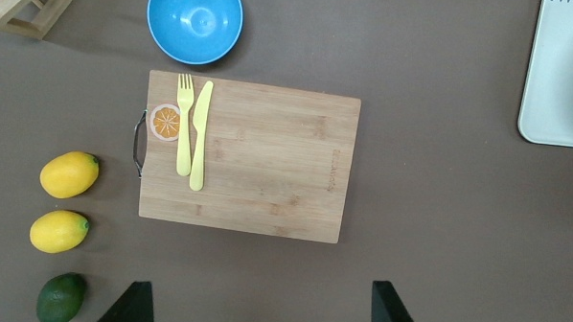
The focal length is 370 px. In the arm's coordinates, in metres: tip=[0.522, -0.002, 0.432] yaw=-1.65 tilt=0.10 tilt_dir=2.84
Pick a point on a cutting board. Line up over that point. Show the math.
Cutting board: at (280, 144)
Going straight down, the gripper lands at: (285, 139)
Offset right in the image ≈ -0.009 m
Offset up in the image ≈ -0.007 m
Image right, in the arm's axes = (cos(yaw), sin(yaw)) = (cos(-1.65), sin(-1.65)) = (-0.079, -0.997)
Image up, in the arm's axes = (-sin(yaw), cos(yaw)) = (0.997, -0.079)
Move = offset right · image right + offset up · image up = -0.009 · (-0.079, -0.997) + (-0.007) · (0.997, -0.079) = (-0.006, 0.010) m
Target = tip + move = (0.522, -0.002) + (-0.006, 0.010) = (0.516, 0.008) m
Length of the move = √((-0.006)² + 0.010²) = 0.012 m
Lined up before moving (within 0.02 m)? 0.012 < 0.02, so yes
